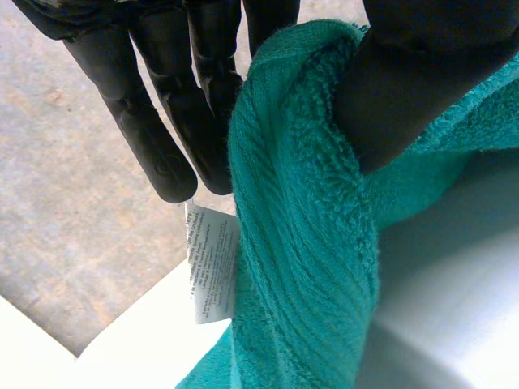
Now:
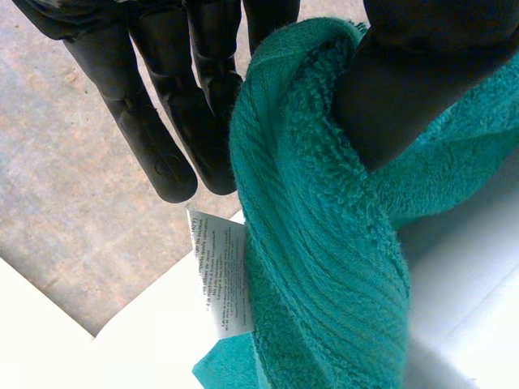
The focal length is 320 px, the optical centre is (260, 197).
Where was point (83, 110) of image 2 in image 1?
[66, 128]
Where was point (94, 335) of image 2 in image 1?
[77, 356]
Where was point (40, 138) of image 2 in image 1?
[21, 157]
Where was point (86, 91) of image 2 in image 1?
[69, 110]
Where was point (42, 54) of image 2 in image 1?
[24, 74]
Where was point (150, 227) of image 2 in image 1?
[134, 243]
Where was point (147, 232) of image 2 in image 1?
[132, 248]
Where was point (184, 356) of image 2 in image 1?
[167, 375]
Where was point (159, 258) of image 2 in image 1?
[144, 275]
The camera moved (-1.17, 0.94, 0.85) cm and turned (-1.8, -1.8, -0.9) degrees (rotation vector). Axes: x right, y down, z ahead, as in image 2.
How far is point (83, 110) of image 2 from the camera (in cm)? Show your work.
In image 1: (66, 128)
Lens distortion: small
Without the rotation = (66, 128) rotated by (1.8, 1.8, 0.9) degrees = (79, 116)
Parallax in y = 116 - 110 = 6 px, too small to triangulate
Depth ≈ 60.2 cm
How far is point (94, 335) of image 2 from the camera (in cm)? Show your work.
In image 1: (77, 356)
Lens distortion: small
Without the rotation = (77, 356) rotated by (1.8, 1.8, 0.9) degrees = (90, 338)
Parallax in x = 90 - 94 = -4 px, too small to triangulate
Depth ≈ 65.7 cm
